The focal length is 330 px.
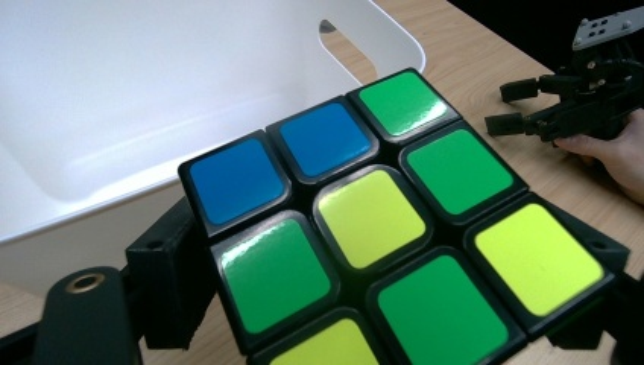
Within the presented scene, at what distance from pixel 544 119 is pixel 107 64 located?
1.328 feet

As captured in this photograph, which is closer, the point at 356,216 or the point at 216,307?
the point at 356,216

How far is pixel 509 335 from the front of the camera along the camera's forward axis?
1.91 inches

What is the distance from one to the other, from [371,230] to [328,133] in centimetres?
2.1

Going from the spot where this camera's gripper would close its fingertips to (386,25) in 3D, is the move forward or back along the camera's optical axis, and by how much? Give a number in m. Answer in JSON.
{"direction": "forward", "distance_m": 0.114}

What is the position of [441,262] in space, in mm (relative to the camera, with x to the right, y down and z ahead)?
(19, 13, 54)

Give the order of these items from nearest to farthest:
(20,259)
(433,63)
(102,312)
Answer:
(102,312)
(20,259)
(433,63)

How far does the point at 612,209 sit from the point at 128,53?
49.3cm

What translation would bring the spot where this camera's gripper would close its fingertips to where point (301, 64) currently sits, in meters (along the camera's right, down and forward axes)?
(-0.031, -0.128, 0.222)

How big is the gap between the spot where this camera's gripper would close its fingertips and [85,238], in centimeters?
10.7

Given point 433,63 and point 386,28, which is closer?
point 386,28

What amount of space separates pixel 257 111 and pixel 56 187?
0.19m

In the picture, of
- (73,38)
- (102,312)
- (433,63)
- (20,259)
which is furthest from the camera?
(433,63)

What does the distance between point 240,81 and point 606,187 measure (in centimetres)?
42.1

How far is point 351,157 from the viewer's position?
0.205 feet

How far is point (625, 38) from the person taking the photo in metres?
0.29

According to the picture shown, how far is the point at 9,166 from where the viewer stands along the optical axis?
220 millimetres

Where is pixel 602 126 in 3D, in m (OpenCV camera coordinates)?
(0.278, -0.056, 0.325)

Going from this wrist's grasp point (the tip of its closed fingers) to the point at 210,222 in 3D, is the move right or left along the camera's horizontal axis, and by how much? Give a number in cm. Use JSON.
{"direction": "left", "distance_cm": 2.9}

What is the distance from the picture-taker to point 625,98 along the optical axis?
0.31 m

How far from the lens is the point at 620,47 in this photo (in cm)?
29.3

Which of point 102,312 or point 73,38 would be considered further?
point 73,38

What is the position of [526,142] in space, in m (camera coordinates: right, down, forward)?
(0.247, -0.049, 0.396)

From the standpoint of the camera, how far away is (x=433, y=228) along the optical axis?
0.06 meters

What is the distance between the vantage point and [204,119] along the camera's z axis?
1.102ft

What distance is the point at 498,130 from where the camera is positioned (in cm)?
37.5
